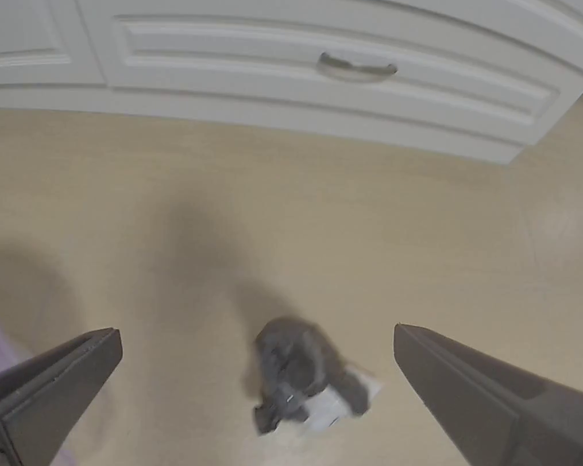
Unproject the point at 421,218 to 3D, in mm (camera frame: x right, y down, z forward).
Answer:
(216, -20, 479)

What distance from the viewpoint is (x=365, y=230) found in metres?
0.456

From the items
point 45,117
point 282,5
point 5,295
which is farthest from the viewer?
point 45,117

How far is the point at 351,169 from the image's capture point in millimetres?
499

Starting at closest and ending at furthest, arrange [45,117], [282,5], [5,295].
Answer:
1. [282,5]
2. [5,295]
3. [45,117]

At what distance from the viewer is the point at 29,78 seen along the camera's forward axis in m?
0.368

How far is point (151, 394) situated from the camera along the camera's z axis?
323mm

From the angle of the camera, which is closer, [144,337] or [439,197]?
[144,337]

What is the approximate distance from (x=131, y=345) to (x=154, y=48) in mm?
411

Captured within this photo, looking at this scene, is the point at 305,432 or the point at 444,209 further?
the point at 444,209

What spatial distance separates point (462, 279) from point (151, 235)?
476mm

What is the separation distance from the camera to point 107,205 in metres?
0.410

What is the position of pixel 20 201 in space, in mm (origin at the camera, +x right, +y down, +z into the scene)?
(-459, -37, 383)

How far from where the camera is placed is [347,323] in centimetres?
39.6

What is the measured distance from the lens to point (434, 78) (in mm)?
379

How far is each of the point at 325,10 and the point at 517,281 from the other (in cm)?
51.8

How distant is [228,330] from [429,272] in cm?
30.2

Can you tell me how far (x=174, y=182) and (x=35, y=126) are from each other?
358 mm

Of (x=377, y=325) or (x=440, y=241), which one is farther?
(x=440, y=241)

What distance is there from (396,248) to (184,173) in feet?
1.154

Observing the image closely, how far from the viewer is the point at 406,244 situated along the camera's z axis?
1.497ft

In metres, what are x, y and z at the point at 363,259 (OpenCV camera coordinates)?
(0.105, 0.039, 0.437)

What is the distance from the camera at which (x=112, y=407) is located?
30.7 centimetres
